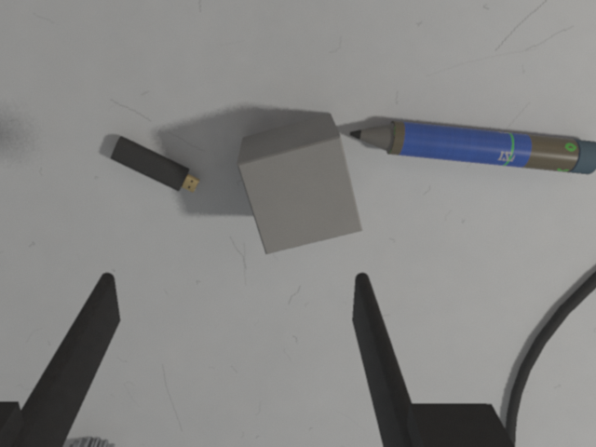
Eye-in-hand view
How far back from the lens is the block at x=298, y=183? Answer: Roughly 229 mm
Estimate the true distance between the surface at x=33, y=167 and the plug at x=153, y=165. Answer: Roughly 66 mm
In the actual world, the marker at x=483, y=146 is how far from the surface at x=345, y=189? Answer: Roughly 76 mm
